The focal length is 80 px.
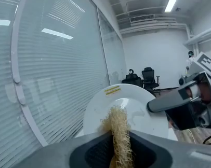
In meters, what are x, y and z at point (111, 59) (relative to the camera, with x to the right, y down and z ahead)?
(0.107, -0.474, 1.489)

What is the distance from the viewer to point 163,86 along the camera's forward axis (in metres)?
2.784

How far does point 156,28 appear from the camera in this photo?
7.653 ft

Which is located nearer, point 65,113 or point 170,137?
point 170,137

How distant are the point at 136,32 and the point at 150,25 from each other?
729 mm

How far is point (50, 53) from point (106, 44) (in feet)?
3.499

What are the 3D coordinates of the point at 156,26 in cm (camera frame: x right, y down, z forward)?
(180.8, -226.7, 229.2)

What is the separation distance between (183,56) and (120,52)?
2.741 m

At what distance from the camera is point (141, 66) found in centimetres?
302.9

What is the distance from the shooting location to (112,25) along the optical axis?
1.915m

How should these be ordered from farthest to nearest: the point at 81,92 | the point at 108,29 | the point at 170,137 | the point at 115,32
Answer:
the point at 115,32, the point at 108,29, the point at 81,92, the point at 170,137

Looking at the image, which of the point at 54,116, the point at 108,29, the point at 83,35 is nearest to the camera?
the point at 54,116

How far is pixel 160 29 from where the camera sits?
8.320 feet

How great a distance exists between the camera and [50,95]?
1.377ft

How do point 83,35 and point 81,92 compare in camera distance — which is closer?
point 81,92

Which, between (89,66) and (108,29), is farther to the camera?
(108,29)

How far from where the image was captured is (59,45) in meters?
0.512

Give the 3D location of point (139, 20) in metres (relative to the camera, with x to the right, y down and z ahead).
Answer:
(1.083, -2.288, 2.264)

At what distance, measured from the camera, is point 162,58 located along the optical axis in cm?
267.3

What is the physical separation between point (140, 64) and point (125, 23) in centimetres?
183.3

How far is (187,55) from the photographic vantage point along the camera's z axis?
2.206 m

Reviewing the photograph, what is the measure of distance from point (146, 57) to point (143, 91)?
338.1cm

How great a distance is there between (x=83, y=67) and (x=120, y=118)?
2.325ft
